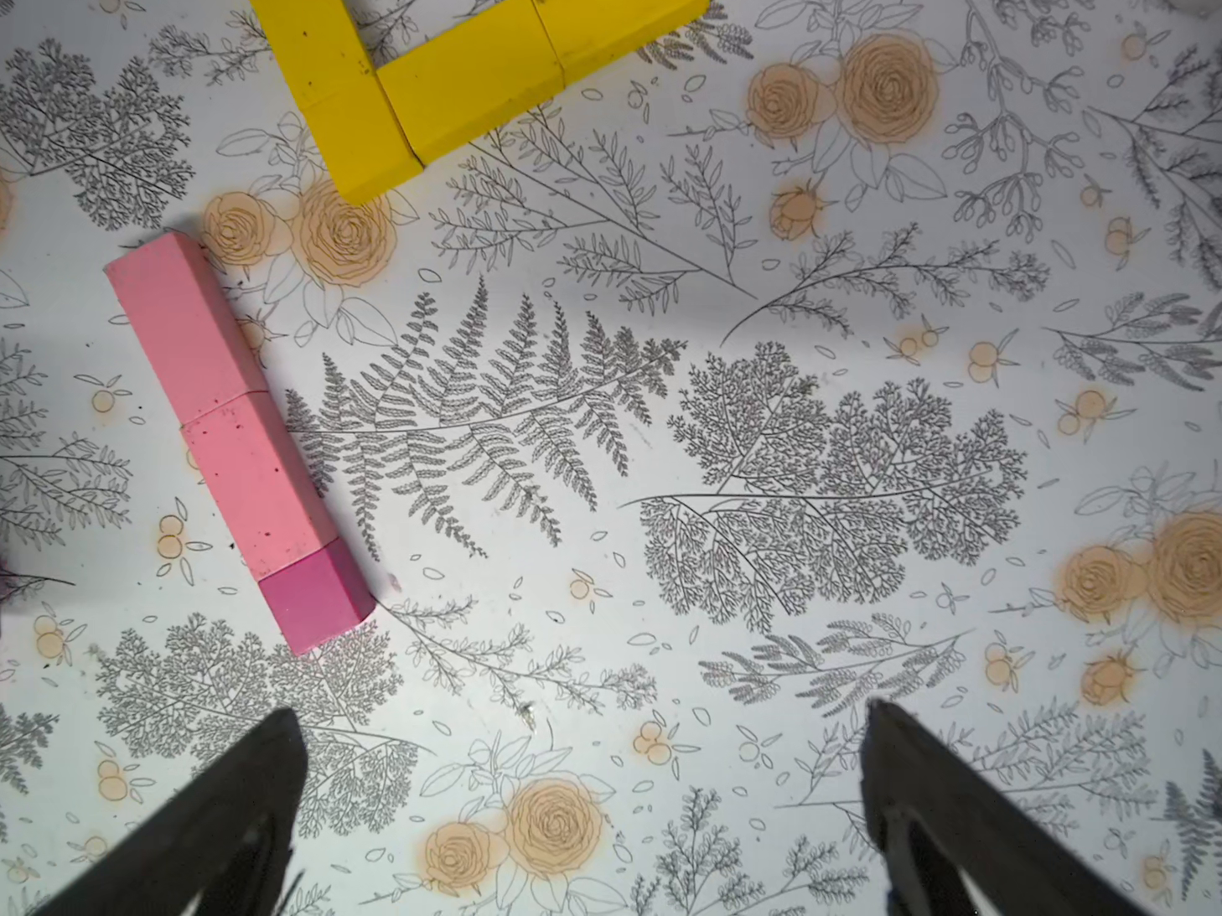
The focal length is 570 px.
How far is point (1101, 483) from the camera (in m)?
0.229
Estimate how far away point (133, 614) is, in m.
0.226
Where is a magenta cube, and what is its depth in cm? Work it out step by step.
Location: (320, 608)
Endpoints: (300, 560), (338, 635)
Size in pixels = sqrt((338 - 300)^2 + (635 - 560)^2) = 84 px
True size: about 3.0 cm
Distance = focal length * true size / size in pixels = 570 * 3.0 / 84 = 20.4 cm
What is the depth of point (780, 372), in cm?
22.5
